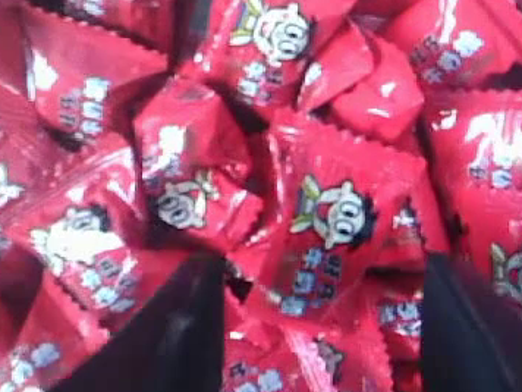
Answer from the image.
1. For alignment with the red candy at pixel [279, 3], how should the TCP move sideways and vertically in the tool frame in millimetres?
8 millimetres left, then 44 millimetres up.
